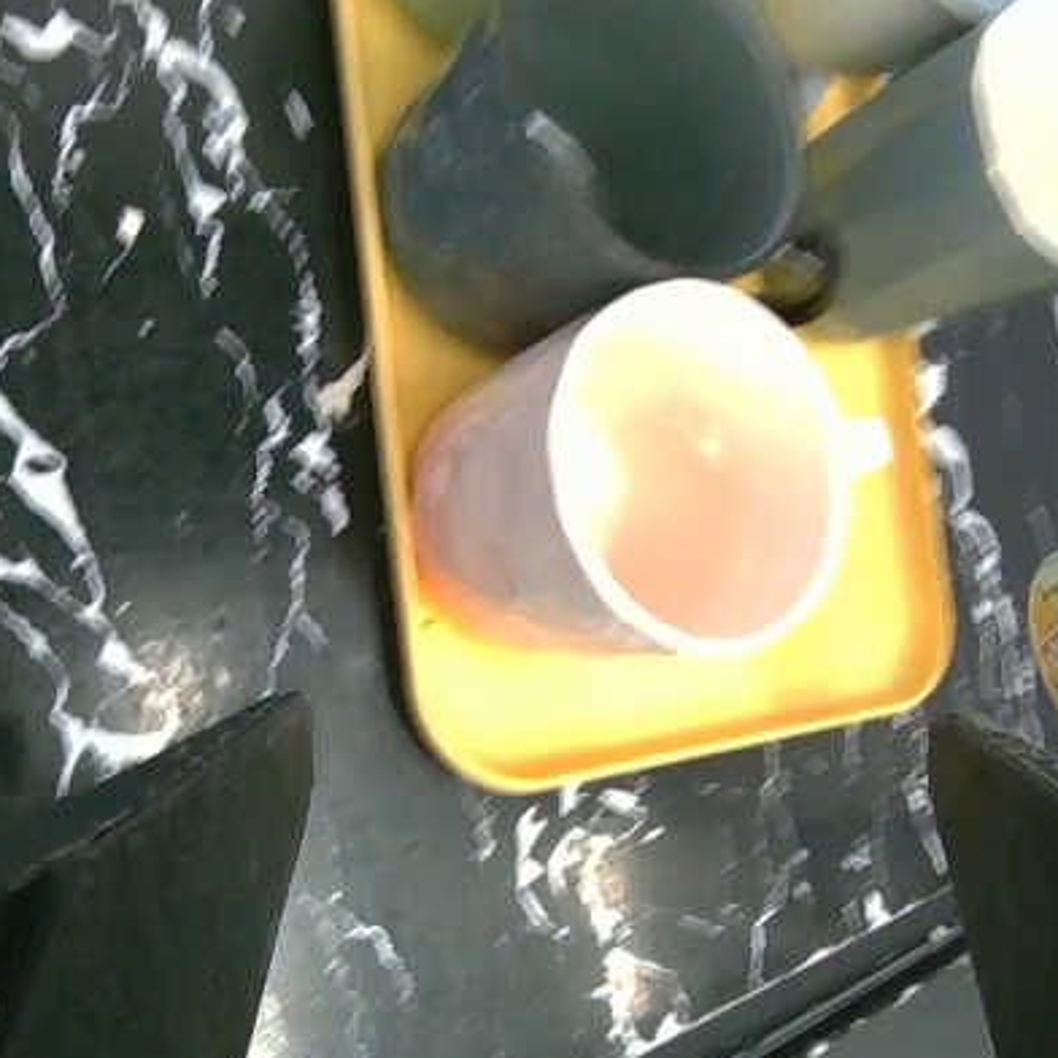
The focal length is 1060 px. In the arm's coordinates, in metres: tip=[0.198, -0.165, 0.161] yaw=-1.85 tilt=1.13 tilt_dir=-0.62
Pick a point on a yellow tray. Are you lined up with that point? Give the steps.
Yellow tray: pixel (522, 721)
Going straight down, the gripper lands at: (287, 735)
Offset right in the image: about 0.067 m
Offset up in the image: about 0.006 m
Image right, in the arm's axes = (cos(yaw), sin(yaw)) = (cos(-1.85), sin(-1.85)) = (-0.276, -0.961)
Image up, in the arm's axes = (-sin(yaw), cos(yaw)) = (0.961, -0.276)
Move = offset right * image right + offset up * image up = 0.067 * (-0.276, -0.961) + 0.006 * (0.961, -0.276) = (-0.013, -0.066) m
New position = tip + move = (0.198, -0.165) + (-0.013, -0.066) = (0.185, -0.231) m
Length of the move = sqrt((-0.013)^2 + (-0.066)^2) = 0.067 m
Lined up (within 0.02 m)? 0.067 >= 0.02, so no
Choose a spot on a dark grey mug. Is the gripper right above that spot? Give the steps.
Dark grey mug: pixel (600, 147)
Going straight down, the gripper lands at: (287, 735)
Offset right in the image: about 0.075 m
Offset up in the image: about 0.180 m
Image right, in the arm's axes = (cos(yaw), sin(yaw)) = (cos(-1.85), sin(-1.85)) = (-0.276, -0.961)
Image up, in the arm's axes = (-sin(yaw), cos(yaw)) = (0.961, -0.276)
Move = offset right * image right + offset up * image up = 0.075 * (-0.276, -0.961) + 0.180 * (0.961, -0.276) = (0.152, -0.122) m
New position = tip + move = (0.198, -0.165) + (0.152, -0.122) = (0.350, -0.287) m
Length of the move = sqrt(0.152^2 + (-0.122)^2) = 0.195 m
Lined up (within 0.02 m)? 0.195 >= 0.02, so no
